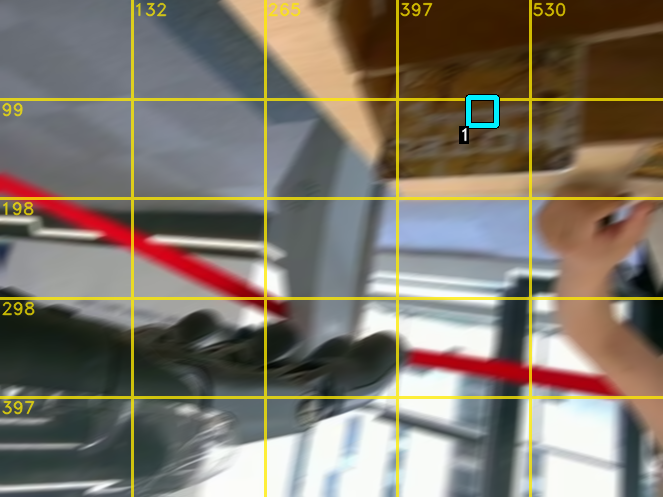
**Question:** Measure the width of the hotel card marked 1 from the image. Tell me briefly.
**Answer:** Around 2.1 inches across.

